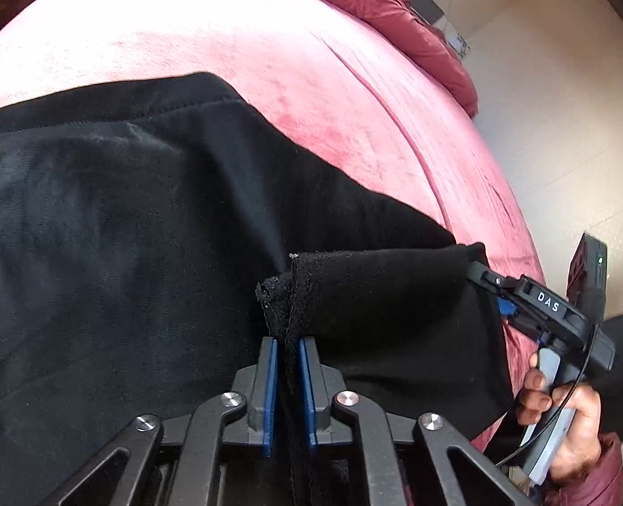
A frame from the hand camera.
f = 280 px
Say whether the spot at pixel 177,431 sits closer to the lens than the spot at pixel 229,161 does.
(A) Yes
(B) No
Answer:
A
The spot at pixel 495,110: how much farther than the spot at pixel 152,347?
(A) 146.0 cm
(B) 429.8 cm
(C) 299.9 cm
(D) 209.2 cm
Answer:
A
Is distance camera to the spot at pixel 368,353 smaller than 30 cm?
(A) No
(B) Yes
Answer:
B
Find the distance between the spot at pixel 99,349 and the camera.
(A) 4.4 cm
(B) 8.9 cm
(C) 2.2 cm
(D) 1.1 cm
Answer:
B
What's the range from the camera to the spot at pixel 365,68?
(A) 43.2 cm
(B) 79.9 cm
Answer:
A
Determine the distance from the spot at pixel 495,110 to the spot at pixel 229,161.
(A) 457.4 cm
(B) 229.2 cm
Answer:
B
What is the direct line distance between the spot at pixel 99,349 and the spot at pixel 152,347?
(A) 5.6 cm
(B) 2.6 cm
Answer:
B
